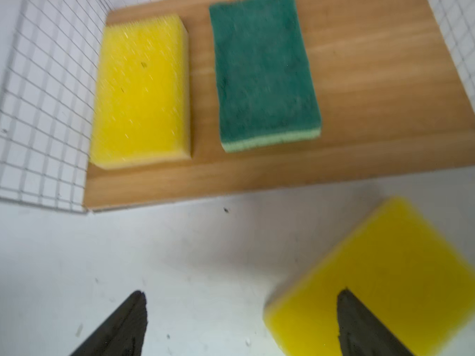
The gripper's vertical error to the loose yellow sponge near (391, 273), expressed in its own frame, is 2.9 cm down.
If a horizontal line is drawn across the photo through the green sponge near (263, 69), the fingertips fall below it.
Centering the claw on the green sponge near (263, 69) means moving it 1.8 cm to the right and 6.9 cm up.
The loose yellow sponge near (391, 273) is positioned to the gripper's right.
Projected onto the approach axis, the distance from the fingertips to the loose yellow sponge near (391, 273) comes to 3.7 cm.
